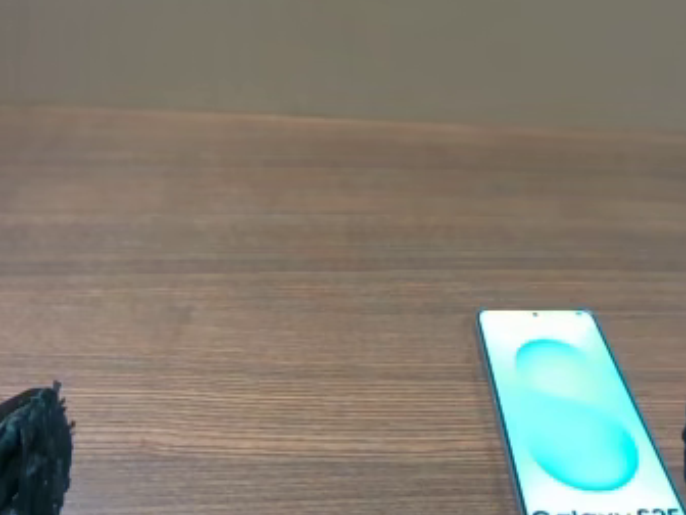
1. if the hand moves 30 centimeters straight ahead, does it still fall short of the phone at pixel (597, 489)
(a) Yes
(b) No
b
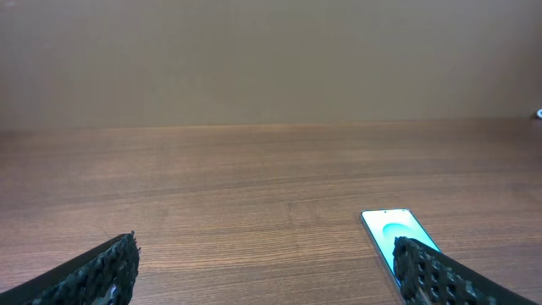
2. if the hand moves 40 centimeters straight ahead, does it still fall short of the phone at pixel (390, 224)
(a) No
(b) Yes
a
